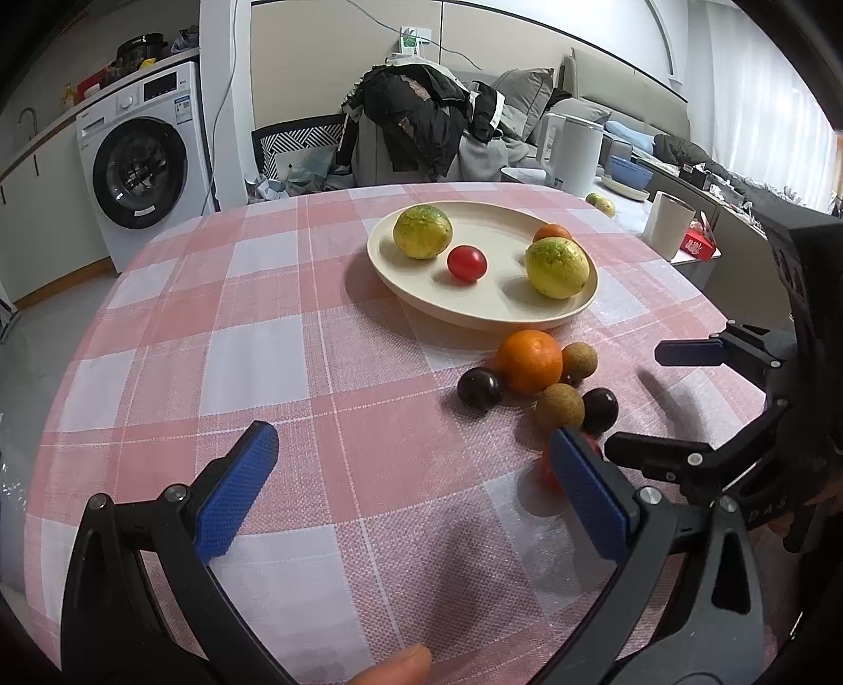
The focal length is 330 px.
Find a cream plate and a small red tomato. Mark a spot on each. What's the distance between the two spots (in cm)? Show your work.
Cream plate: at (501, 301), depth ≈ 25.1 cm
Small red tomato: at (467, 262), depth ≈ 25.5 cm
Offset in the image plane ≈ 4.1 cm
Depth offset = 25.5 − 25.1 = 0.4 cm
Straight-line distance = √(offset in the image plane² + depth offset²) = √(4.1² + 0.4²) = 4.1 cm
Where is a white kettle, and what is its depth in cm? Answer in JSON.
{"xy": [578, 139], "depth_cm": 66.9}
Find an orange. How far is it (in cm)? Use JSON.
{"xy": [528, 360], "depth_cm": 17.9}
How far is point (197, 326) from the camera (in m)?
0.231
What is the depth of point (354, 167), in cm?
148.1
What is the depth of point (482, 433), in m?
0.173
